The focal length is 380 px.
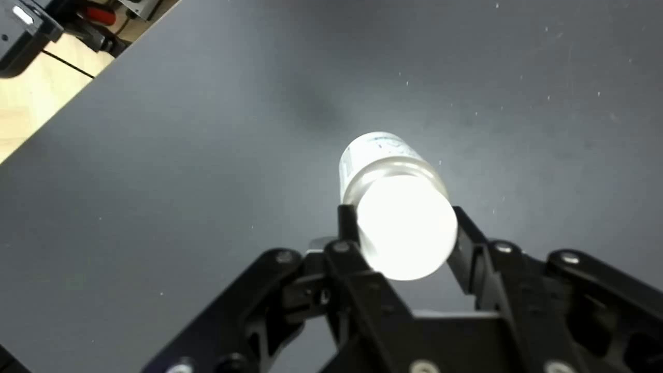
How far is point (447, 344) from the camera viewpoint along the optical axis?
0.284 feet

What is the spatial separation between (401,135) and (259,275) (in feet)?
1.118

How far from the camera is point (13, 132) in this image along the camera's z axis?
3.748 feet

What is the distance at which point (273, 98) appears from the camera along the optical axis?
1.358 feet

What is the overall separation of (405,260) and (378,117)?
288mm

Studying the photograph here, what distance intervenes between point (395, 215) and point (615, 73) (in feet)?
1.344

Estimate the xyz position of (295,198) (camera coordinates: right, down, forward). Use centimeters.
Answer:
(-4.4, 1.1, 43.8)

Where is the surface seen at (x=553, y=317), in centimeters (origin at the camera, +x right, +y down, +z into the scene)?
(5.0, 2.9, 8.6)

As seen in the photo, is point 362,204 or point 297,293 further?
point 362,204

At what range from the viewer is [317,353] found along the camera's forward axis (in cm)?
48.2

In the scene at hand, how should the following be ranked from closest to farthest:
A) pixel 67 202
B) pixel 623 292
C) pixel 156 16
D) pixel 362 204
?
pixel 623 292
pixel 362 204
pixel 67 202
pixel 156 16

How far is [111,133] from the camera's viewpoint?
417 mm

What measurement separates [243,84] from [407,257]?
31.8 cm

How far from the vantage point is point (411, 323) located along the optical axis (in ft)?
0.274

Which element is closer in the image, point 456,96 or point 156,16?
point 456,96

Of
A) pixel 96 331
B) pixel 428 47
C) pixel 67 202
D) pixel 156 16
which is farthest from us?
pixel 156 16

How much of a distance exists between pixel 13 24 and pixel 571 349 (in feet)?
1.685

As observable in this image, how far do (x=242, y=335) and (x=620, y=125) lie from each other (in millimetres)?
496

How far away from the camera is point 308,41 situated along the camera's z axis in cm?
40.3

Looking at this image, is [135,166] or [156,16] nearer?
[135,166]

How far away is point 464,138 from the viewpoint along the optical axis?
428mm

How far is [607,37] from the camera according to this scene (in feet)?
1.339

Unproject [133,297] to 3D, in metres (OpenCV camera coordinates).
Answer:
(-0.242, 0.132, 0.459)
